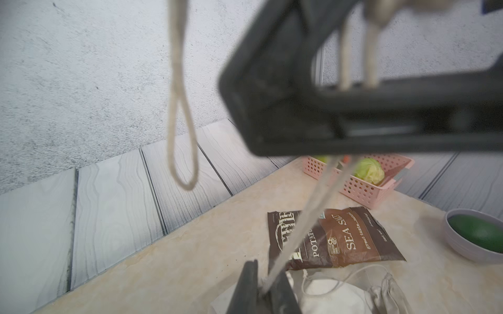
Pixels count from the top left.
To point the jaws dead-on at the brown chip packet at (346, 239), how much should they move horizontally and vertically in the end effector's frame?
Shift 0.197 m right and 0.222 m down.
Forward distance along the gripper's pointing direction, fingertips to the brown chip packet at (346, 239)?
0.217 m in the pointing direction.
